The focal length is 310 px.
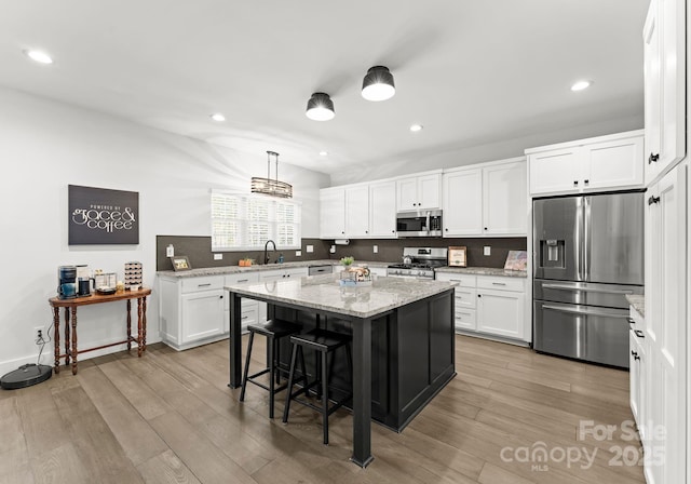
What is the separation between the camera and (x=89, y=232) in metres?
3.50

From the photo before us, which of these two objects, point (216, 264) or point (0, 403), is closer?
point (0, 403)

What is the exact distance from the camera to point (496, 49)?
2379 millimetres

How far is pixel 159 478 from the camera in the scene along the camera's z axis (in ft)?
5.72

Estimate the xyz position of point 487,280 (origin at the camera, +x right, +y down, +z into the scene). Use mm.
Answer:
(1844, 498, 4090)

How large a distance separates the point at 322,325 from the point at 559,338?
2.73 meters

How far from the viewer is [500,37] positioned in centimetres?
224

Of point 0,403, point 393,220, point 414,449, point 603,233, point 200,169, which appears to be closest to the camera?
point 414,449

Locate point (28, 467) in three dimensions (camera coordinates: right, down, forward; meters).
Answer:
(-1.85, 1.31, 1.83)

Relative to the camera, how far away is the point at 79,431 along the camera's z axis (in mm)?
2168

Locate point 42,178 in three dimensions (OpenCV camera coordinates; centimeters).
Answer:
(-309, -64, 321)

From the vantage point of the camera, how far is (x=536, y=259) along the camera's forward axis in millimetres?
3670

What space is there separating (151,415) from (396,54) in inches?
131

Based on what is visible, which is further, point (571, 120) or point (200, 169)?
point (200, 169)

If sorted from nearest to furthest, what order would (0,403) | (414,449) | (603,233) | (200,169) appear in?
(414,449) → (0,403) → (603,233) → (200,169)

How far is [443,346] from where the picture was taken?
285cm

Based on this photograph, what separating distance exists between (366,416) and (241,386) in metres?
1.45

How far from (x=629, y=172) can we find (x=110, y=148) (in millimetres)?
5657

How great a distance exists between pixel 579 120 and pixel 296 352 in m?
4.16

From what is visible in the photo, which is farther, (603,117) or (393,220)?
(393,220)

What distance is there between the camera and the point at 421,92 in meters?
3.07

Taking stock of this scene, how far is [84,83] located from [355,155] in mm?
3538

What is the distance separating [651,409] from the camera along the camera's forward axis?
5.21 feet
